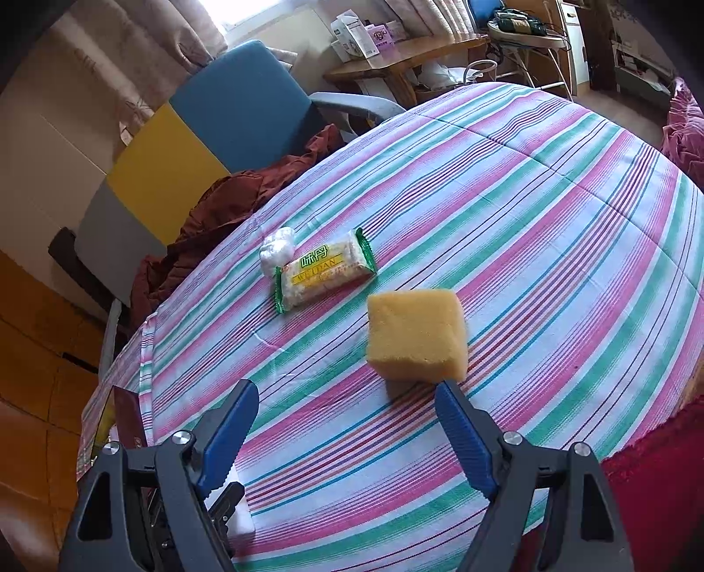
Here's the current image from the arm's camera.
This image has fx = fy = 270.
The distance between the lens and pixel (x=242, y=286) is 346 millimetres.
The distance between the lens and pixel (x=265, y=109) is 694 millimetres.
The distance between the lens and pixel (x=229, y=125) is 687 millimetres.
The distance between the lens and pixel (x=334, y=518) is 158 millimetres.
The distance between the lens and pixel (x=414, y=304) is 178 millimetres.
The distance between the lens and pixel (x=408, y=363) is 162 millimetres.
